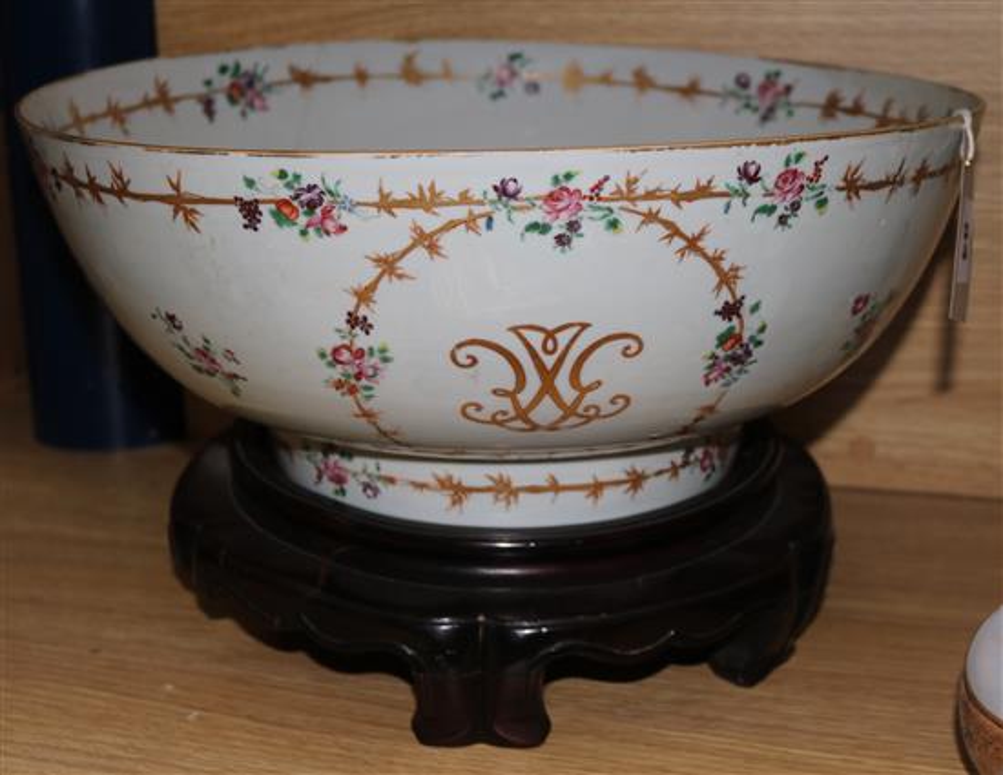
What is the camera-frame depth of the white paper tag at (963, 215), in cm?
65.0
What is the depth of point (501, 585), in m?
0.650
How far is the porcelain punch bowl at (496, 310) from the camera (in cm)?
57.9
